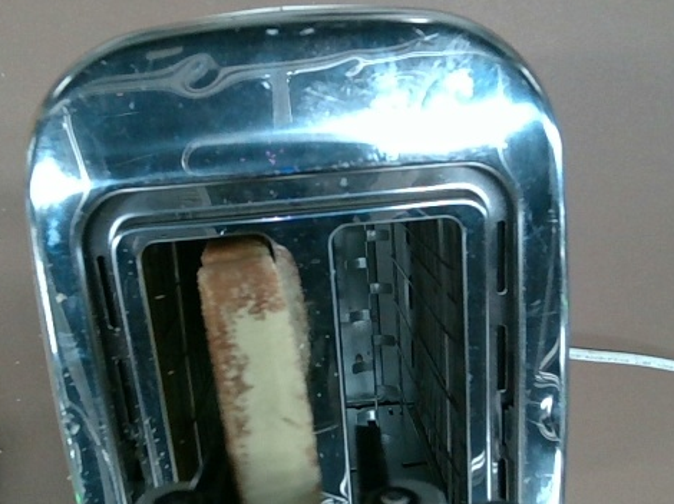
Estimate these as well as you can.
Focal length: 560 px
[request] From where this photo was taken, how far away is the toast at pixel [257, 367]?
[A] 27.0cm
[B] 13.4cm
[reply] B
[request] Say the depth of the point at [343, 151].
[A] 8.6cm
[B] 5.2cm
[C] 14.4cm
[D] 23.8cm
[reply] C
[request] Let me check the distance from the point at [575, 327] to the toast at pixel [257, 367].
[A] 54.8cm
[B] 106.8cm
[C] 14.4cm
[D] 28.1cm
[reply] D
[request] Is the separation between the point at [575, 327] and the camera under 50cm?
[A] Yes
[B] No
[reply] A
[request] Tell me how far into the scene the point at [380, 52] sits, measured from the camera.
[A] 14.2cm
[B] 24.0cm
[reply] A
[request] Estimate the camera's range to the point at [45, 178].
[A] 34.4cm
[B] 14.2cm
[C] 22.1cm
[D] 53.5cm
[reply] B
